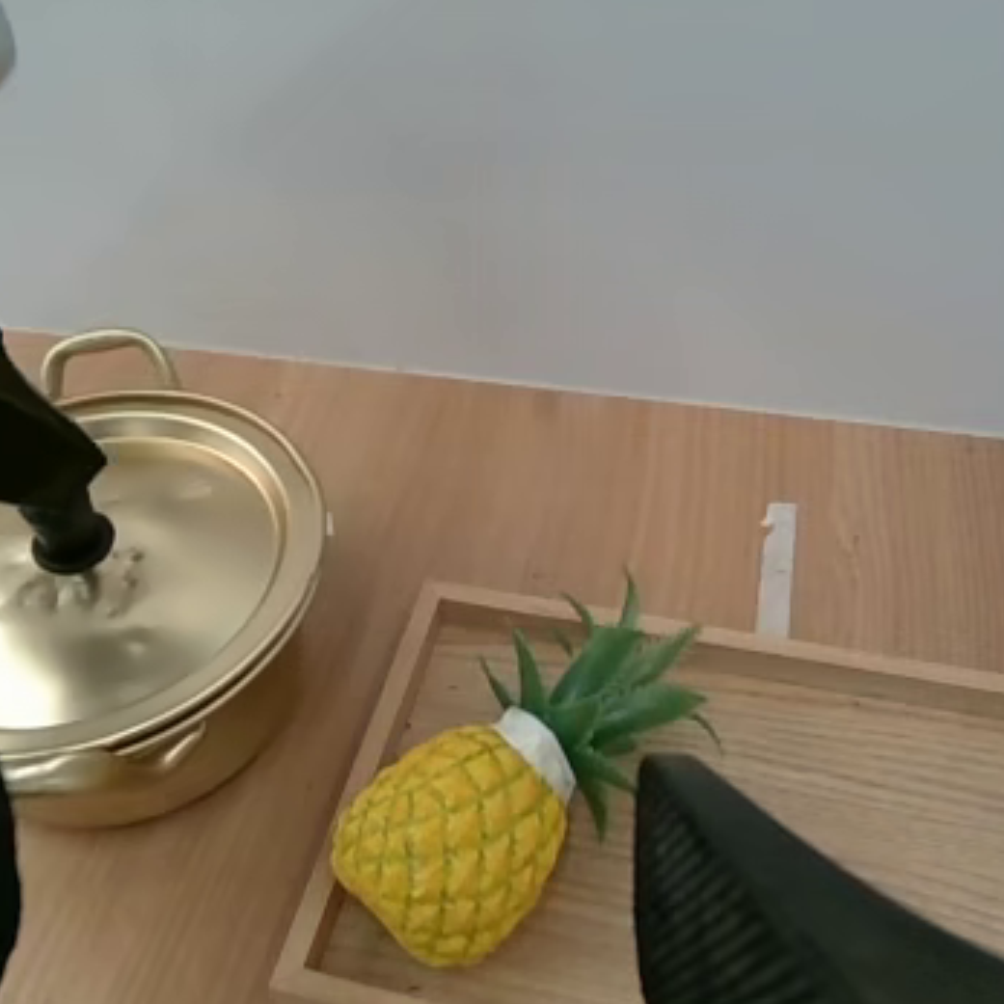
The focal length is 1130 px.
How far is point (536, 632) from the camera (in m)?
0.421
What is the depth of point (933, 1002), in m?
0.066
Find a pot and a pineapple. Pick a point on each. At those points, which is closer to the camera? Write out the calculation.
Pot: pixel (125, 684), depth ~ 34.3 cm
Pineapple: pixel (452, 837), depth ~ 31.0 cm
Compare the depths: 31.0 < 34.3
Answer: pineapple
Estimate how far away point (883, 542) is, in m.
0.457
